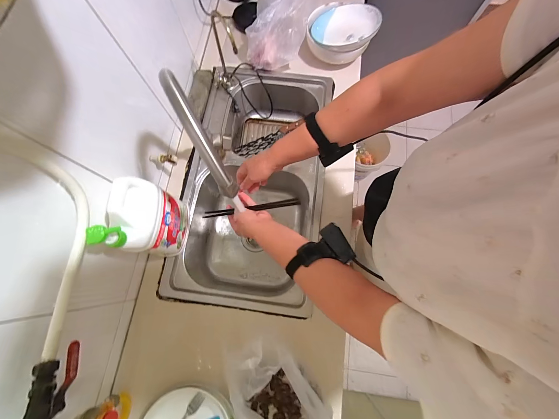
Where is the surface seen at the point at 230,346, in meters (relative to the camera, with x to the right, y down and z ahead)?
(-0.122, 0.342, 0.590)

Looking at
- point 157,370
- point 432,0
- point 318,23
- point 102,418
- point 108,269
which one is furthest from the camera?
point 432,0

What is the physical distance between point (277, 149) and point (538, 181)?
34.8 cm

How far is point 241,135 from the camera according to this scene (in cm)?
88.1

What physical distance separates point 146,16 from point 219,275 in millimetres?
752

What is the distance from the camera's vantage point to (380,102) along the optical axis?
34.1 cm

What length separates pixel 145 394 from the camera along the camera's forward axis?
23.36 inches

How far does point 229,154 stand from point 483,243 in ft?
2.081

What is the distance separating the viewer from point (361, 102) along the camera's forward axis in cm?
35.5

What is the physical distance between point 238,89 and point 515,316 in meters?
0.838

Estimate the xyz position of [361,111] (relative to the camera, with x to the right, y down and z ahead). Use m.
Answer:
(0.126, -0.150, 0.362)

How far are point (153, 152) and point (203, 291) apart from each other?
1.281 feet

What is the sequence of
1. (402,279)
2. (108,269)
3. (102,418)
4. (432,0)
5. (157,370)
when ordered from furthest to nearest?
(432,0) > (157,370) > (108,269) > (102,418) > (402,279)

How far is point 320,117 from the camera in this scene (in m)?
0.401

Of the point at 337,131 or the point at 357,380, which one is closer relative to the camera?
the point at 337,131

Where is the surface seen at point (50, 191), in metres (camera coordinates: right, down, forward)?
(-0.363, -0.029, 0.374)

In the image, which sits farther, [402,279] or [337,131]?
[337,131]

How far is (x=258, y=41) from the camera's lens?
0.705 meters

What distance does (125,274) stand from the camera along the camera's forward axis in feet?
1.823

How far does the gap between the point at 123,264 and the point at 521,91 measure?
0.703 meters

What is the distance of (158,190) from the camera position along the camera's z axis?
496 mm

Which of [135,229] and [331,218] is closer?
[135,229]

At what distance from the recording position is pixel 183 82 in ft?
2.727
